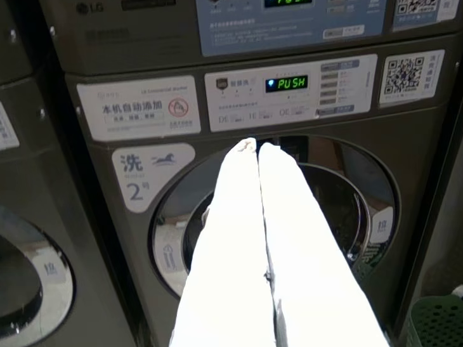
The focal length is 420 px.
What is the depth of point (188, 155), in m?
0.747
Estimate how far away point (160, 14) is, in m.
0.592
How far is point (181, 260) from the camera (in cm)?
91.0
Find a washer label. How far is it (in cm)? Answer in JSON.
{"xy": [282, 94], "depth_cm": 68.5}
